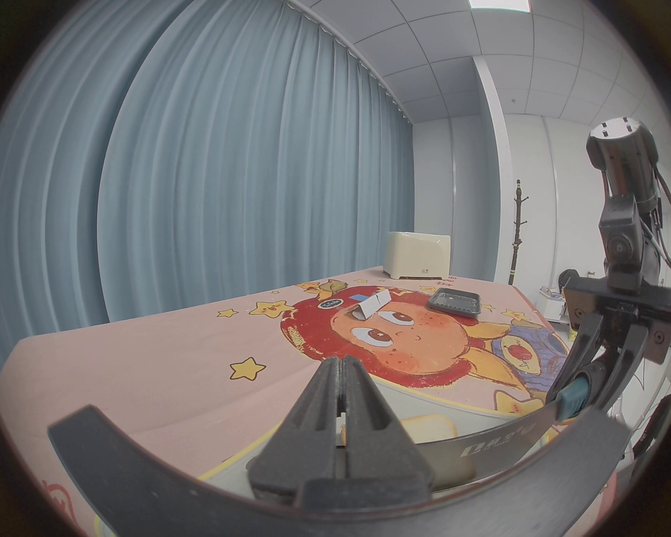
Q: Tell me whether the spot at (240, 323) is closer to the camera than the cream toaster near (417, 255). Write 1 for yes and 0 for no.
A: 1
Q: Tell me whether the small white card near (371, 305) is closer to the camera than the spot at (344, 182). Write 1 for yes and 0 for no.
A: 1
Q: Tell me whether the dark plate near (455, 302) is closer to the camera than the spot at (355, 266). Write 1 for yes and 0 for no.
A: 1
